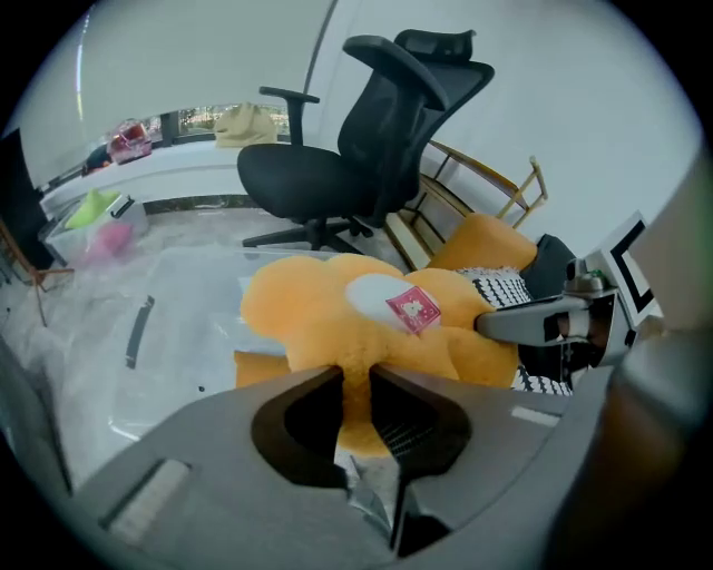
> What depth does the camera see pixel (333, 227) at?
Looks like 816 mm.
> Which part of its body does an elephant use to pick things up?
An elephant uses its trunk to pick things up.
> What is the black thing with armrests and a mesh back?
An office chair
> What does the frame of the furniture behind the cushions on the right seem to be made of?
It seems to be made of wood.
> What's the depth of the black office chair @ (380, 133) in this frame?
507 mm.
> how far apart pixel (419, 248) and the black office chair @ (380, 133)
Best guess: 643 mm.
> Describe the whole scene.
A wide-angle view shows a bright room where a gripper is close to a fluffy orange item with a white patch and a pink tag. Behind it are a black swivel chair, a wooden-framed piece of furniture and some cushions. A window ledge along the back holds a few things, and a clear bin stands on the floor to the left.
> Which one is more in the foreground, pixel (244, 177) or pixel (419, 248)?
Should be pixel (244, 177).
